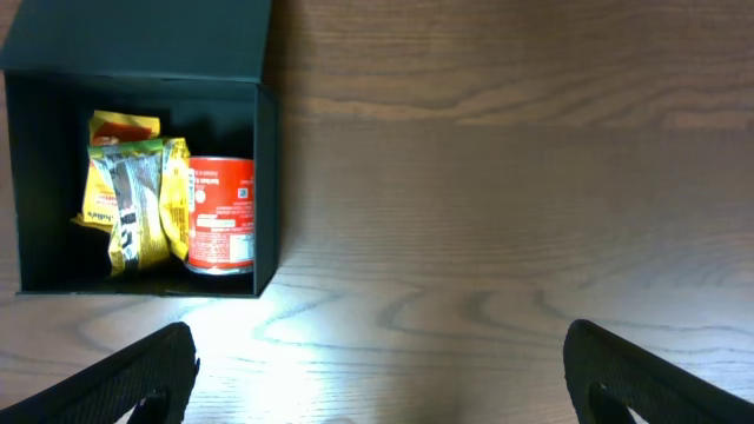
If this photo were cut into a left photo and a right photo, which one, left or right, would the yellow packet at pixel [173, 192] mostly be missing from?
Right
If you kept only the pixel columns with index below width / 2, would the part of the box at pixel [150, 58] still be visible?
Yes
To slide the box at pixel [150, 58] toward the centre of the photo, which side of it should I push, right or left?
Left
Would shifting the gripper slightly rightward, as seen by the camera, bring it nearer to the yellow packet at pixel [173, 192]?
No
